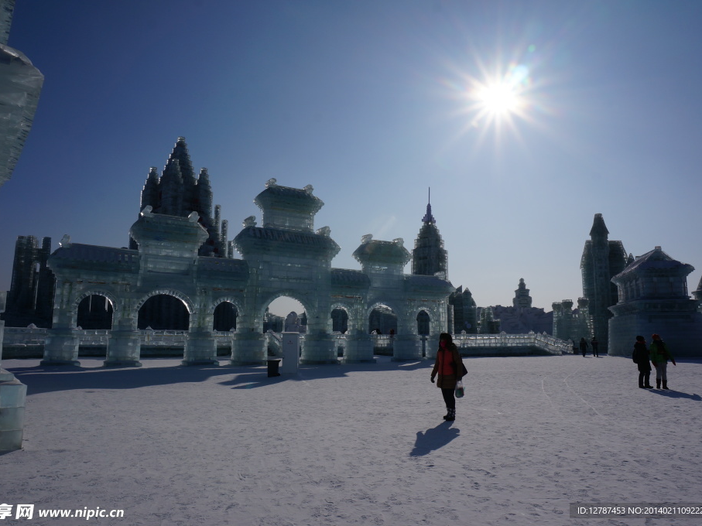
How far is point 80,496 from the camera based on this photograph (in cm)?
391

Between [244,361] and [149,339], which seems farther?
[149,339]

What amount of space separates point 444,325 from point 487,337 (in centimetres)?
771

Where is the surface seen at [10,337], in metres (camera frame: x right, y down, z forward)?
(-18.44, 4.04, 24.58)

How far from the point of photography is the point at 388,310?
35.3m

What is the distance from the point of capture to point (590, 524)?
338 centimetres

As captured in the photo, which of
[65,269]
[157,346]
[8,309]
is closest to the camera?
[65,269]

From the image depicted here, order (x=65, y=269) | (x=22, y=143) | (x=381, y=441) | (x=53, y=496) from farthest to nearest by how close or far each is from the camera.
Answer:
(x=65, y=269) → (x=22, y=143) → (x=381, y=441) → (x=53, y=496)

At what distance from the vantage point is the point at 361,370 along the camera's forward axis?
18.8 m

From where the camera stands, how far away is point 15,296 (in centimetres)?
4866

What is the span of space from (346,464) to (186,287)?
58.7ft

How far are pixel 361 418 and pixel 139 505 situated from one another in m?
4.42

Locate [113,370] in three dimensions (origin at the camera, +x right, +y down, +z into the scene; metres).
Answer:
(-9.18, 4.14, 17.50)

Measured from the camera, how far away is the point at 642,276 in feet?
96.0

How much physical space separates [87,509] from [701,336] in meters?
33.7

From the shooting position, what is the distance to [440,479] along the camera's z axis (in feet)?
14.5

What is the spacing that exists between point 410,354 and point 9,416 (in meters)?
22.4

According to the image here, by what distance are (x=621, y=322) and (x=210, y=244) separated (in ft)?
135

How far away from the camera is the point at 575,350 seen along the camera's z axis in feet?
115

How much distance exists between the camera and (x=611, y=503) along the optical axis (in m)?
3.77

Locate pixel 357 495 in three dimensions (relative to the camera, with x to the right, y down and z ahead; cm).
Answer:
(5, 206, 399)

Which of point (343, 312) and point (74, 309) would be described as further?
point (343, 312)

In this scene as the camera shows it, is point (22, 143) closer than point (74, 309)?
Yes
